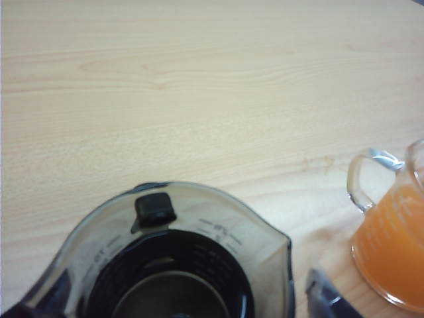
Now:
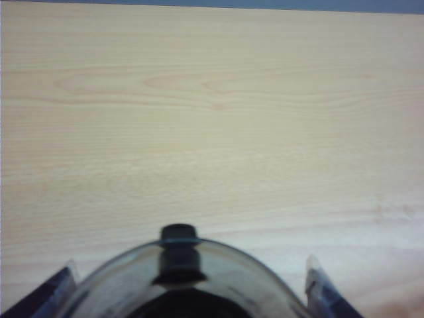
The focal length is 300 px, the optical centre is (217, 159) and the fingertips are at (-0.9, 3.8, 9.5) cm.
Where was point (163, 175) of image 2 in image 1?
[113, 153]
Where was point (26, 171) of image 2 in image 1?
out of view
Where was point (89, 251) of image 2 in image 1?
[49, 227]
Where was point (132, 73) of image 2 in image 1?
[69, 59]
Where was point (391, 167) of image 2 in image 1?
[313, 126]
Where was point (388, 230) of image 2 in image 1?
[313, 176]
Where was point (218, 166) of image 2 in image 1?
[166, 140]
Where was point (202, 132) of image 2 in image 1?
[146, 111]
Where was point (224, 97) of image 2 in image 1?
[164, 77]
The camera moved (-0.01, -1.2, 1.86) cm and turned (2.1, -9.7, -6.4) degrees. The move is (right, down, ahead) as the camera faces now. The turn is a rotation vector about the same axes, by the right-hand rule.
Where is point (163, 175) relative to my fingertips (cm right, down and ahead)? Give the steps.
Same point in image 1: (113, 153)
Lens distortion: small
Without the rotation = (113, 153) rotated by (-2.1, 9.7, 6.4) degrees = (168, 156)
Parallax in y = 156 - 175 = -19 px
Pixels from centre = 156 - 159 = -3 px
Depth = (focal length * move down - pixels from centre * move ahead) / parallax = (300 * (-1.2) - (-3) * 1.86) / (-19) = (-360 - (-5.58)) / (-19) = -354.42 / (-19) = 18.7 cm
Right of the camera = (x - centre x) * depth / focal length = (163 - 217) * 18.7 / 300 = -3.4 cm
Down from the camera = (y - centre y) * depth / focal length = (175 - 159) * 18.7 / 300 = 1.0 cm
From the fingertips = (right, down, depth) - fingertips = (-3.4, 1.0, 18.7) - (-0.9, 3.8, 9.5) = (-2.5, -2.8, 9.2) cm
Between the fingers? no
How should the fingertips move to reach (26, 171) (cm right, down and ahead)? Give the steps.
Same point in image 1: out of view, so can't triangulate
Estimated depth ~ 16.8 cm
Right of the camera = (x - centre x) * depth / focal length = (26 - 217) * 16.8 / 300 = -10.7 cm
Down from the camera = (y - centre y) * depth / focal length = (171 - 159) * 16.8 / 300 = 0.7 cm
From the fingertips = (right, down, depth) - fingertips = (-10.7, 0.7, 16.8) - (-0.9, 3.8, 9.5) = (-9.8, -3.1, 7.3) cm
Between the fingers? no
